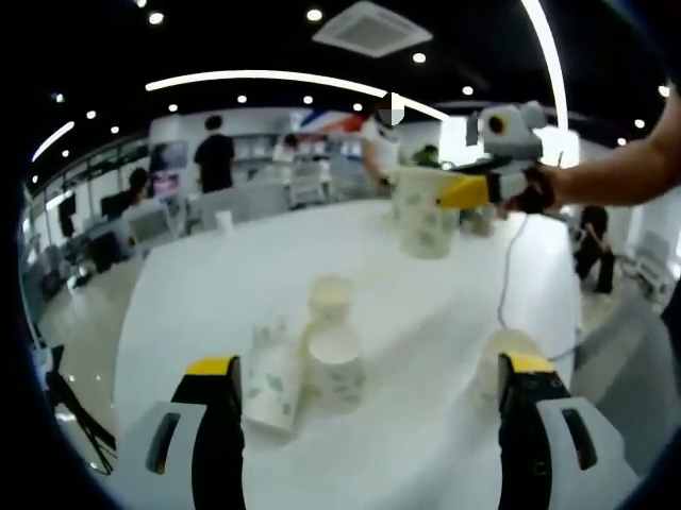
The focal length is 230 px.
the depth at pixel [281, 196] (centimeters)? Round it.
Roughly 107 centimetres from the viewpoint.

Which one is more in the foreground, pixel [303, 283] or pixel [530, 360]?
The closer one is pixel [530, 360].

Where along the depth axis is pixel [271, 231], counting from the camera (centimeters)? Round it.
82 centimetres.

does pixel [421, 437] sit further than 30 centimetres away from the lens
(Y/N)
N.

In this picture, how far from the camera is pixel [199, 167] (centimeters)? Round it.
It's roughly 173 centimetres from the lens.

